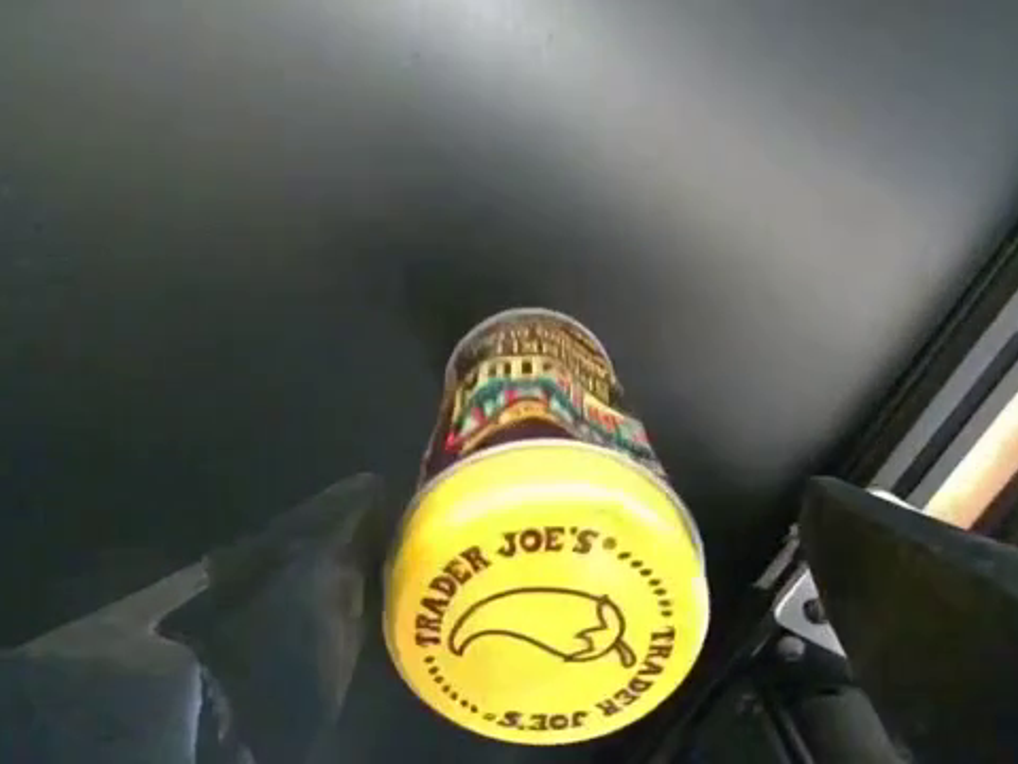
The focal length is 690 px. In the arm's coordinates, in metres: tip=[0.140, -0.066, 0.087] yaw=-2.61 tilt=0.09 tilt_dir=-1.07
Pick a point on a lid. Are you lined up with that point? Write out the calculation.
Lid: pixel (548, 601)
Going straight down, the gripper lands at: (601, 505)
Gap right in the image ≈ -0.009 m
Gap up in the image ≈ -0.007 m
Image right, in the arm's axes = (cos(yaw), sin(yaw)) = (cos(-2.61), sin(-2.61)) = (-0.862, -0.507)
Image up, in the arm's axes = (-sin(yaw), cos(yaw)) = (0.507, -0.862)
Move = gap right × image right + gap up × image up = -0.009 × (-0.862, -0.507) + (-0.007) × (0.507, -0.862) = (0.004, 0.011) m
Goal = tip + move = (0.140, -0.066) + (0.004, 0.011) = (0.144, -0.055) m
Length of the move = √(0.004² + 0.011²) = 0.012 m
Lined up (within 0.02 m)? 0.012 < 0.02, so yes
